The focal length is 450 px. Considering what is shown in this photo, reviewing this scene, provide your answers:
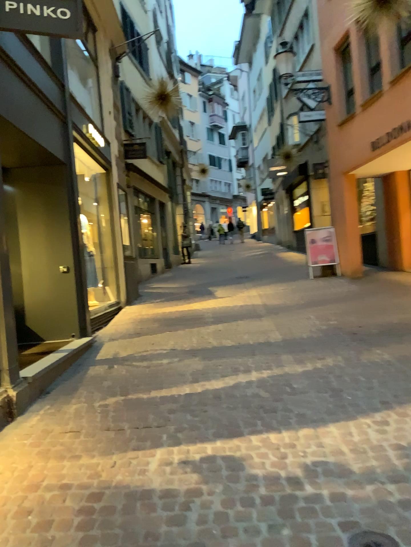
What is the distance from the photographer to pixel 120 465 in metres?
2.59

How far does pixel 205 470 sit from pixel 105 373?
212 cm

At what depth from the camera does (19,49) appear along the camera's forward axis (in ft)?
14.1

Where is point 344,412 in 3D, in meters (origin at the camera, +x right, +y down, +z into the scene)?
(0.96, 0.99, 3.09)

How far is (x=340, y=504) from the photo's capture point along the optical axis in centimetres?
210

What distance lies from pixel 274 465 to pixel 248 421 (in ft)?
2.05

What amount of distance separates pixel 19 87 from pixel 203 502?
391 cm

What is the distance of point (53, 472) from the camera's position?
101 inches

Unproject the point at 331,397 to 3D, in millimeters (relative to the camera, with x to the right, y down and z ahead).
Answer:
(950, 972, 3377)

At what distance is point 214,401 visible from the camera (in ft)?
11.5

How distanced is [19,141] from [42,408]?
271 cm

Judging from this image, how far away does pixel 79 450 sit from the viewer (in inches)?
111

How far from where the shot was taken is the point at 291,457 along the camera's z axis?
8.40 ft

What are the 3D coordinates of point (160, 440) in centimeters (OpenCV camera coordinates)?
(-28, 110, 289)

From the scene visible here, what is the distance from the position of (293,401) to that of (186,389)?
0.94 metres

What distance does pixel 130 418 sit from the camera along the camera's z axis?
3.26 m

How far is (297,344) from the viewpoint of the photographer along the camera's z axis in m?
5.00
